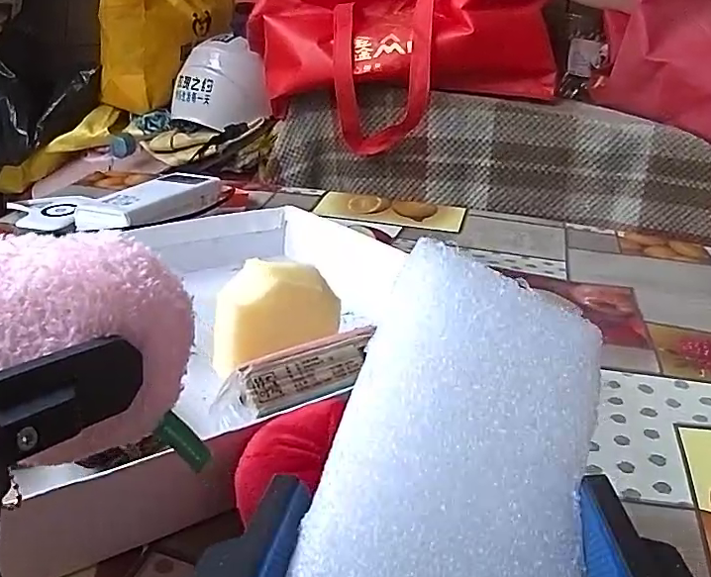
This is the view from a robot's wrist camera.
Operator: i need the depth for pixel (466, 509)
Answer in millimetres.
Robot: 95 millimetres
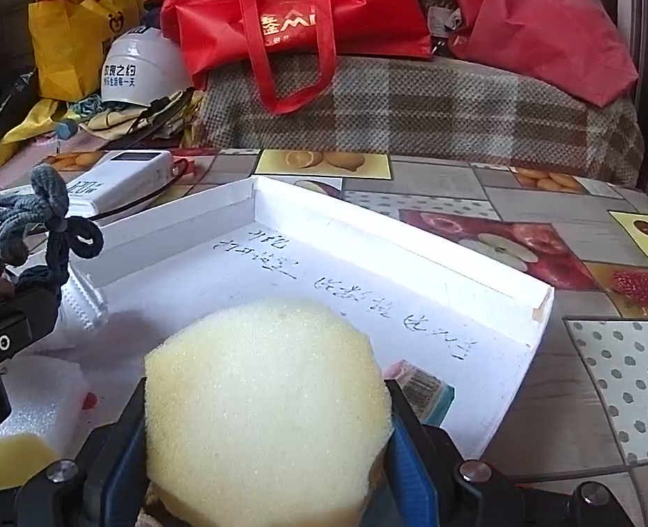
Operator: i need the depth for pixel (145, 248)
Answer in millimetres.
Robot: 287 millimetres
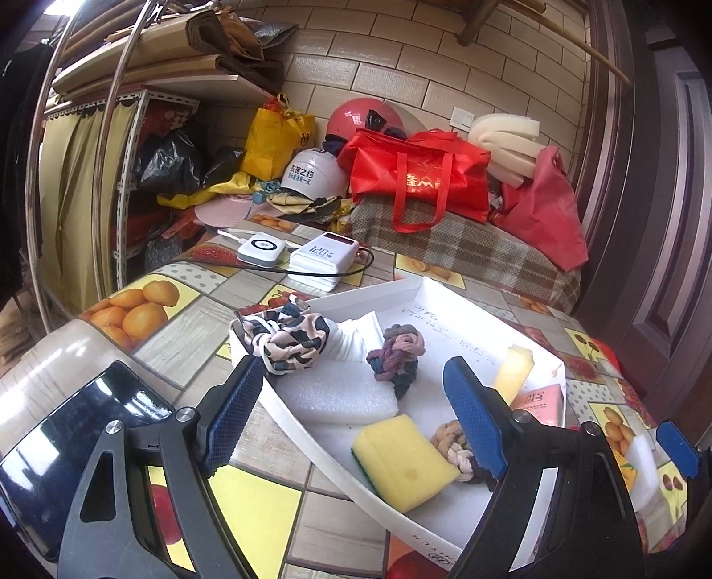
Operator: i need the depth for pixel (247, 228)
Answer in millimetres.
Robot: 491 millimetres
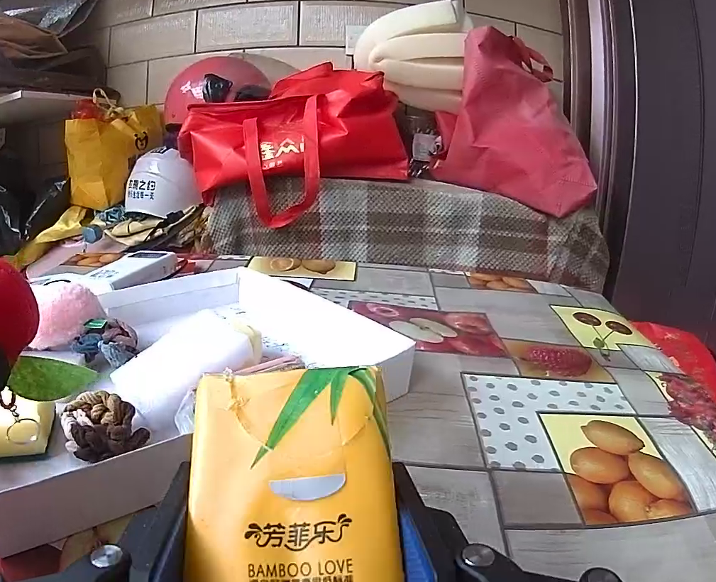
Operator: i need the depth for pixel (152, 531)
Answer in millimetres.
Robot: 75 millimetres
